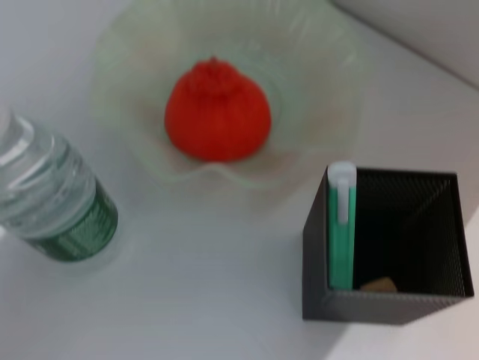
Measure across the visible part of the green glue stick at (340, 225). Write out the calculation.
Physical size ~ 1.5 cm
Edge pixels: (328, 225), (354, 225)
Size in pixels = 354 - 328 = 26 px
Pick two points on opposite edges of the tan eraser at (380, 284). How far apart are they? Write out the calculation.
Physical size ~ 2.1 cm
Edge pixels: (364, 284), (394, 284)
Size in pixels = 394 - 364 = 30 px
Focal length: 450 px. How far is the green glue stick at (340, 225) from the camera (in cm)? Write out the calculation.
Distance = focal length * physical size / size in pixels = 450 * 1.5 / 26 = 26.0 cm
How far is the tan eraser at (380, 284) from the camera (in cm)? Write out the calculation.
Distance = focal length * physical size / size in pixels = 450 * 2.1 / 30 = 31.5 cm
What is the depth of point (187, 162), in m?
0.353
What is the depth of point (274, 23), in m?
0.415
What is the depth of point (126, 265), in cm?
33.7
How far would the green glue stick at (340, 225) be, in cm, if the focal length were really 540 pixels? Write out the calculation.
Distance = focal length * physical size / size in pixels = 540 * 1.5 / 26 = 31.2 cm
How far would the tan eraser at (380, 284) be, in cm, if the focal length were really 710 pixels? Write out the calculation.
Distance = focal length * physical size / size in pixels = 710 * 2.1 / 30 = 49.7 cm
